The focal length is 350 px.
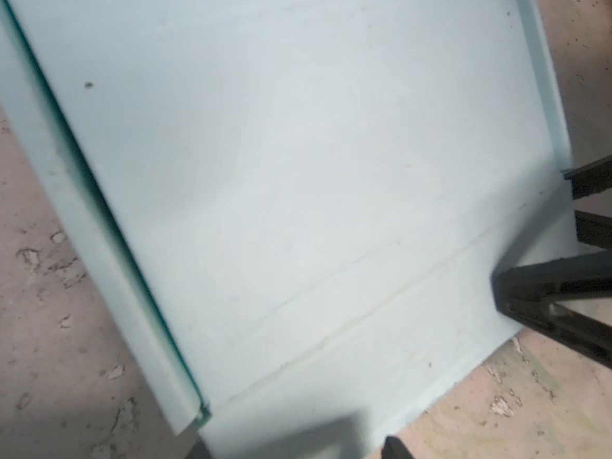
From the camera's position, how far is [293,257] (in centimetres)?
9.1

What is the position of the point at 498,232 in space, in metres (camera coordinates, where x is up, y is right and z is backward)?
(-0.002, 0.066, -0.124)

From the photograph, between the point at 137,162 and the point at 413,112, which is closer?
the point at 137,162

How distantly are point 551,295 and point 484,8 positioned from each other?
0.299ft

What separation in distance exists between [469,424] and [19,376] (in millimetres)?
160

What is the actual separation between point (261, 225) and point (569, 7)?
262mm

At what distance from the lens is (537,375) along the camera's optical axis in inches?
6.14

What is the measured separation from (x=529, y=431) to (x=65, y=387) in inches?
7.00

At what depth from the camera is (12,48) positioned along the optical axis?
6.9cm

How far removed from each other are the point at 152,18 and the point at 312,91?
0.041 metres

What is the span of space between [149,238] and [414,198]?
75mm

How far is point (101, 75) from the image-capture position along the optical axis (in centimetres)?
7.5

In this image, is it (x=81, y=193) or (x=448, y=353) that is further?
(x=448, y=353)

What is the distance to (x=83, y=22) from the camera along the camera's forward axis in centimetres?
7.4

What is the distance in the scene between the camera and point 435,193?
0.113 metres

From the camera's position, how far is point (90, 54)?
75 mm

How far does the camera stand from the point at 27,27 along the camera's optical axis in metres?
0.070

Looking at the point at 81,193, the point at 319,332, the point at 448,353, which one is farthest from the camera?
the point at 448,353

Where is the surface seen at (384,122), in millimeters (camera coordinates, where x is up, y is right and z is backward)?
(29, 23, -106)

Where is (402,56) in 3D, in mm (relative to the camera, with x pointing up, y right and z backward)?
(48, 29, -110)

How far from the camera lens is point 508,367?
152 mm

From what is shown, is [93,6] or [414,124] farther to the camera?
[414,124]

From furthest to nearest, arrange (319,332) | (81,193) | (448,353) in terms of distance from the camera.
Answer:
(448,353)
(319,332)
(81,193)
